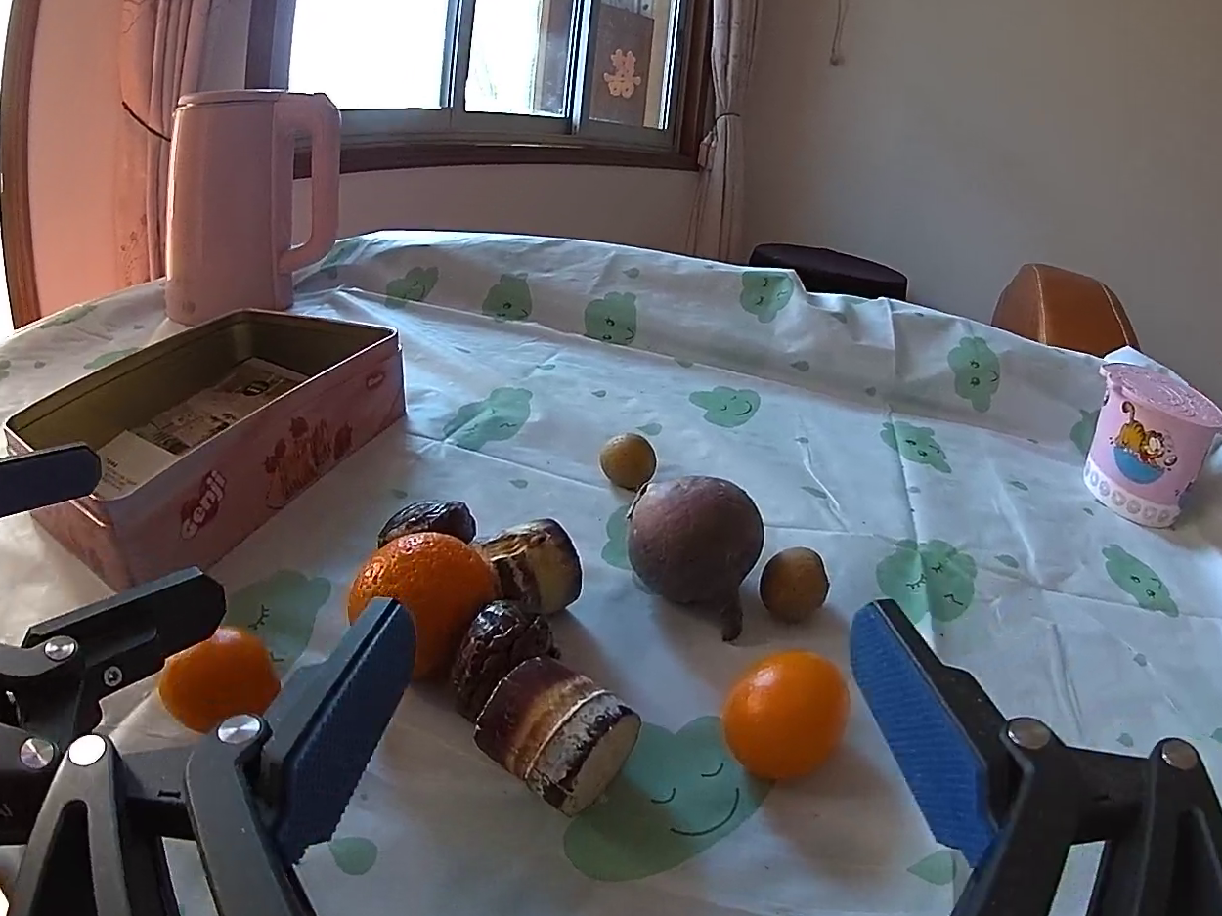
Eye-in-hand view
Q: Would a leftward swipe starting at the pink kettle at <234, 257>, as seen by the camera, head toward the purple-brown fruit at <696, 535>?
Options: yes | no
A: no
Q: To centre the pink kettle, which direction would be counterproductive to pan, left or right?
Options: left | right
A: right
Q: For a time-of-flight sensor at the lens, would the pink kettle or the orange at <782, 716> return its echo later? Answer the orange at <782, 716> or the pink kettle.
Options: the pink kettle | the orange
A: the pink kettle
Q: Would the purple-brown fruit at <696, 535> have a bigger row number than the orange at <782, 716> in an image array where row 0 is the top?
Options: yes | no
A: no
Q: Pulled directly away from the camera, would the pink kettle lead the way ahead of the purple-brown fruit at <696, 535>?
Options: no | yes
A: yes
